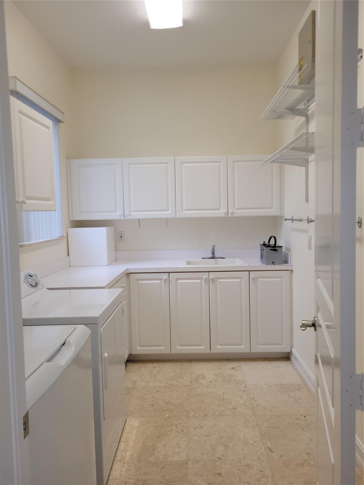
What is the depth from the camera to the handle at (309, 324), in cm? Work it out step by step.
Edge pixels: (299, 326), (316, 326)
Real span parallel to the image plane ≈ 7.3 cm
Span in pixels = 316 - 299 = 17 px
Focal length ≈ 360 px
Distance from the camera = focal length × real span / span in pixels = 360 × 7.3 / 17 = 154.6 cm
